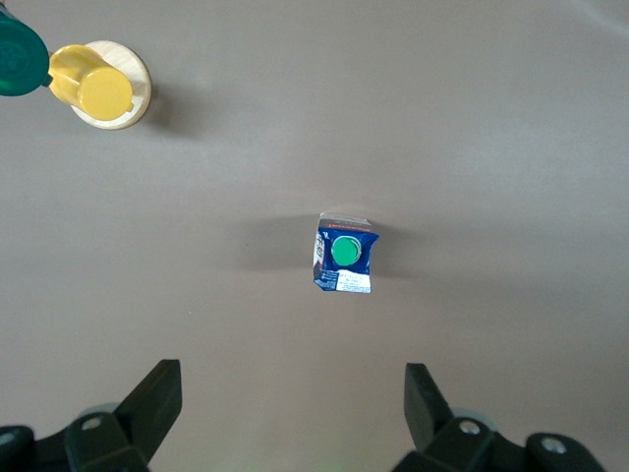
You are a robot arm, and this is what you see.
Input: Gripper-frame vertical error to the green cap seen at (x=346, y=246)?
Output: up: 3.3 centimetres
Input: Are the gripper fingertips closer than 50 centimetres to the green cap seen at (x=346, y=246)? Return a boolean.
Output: true
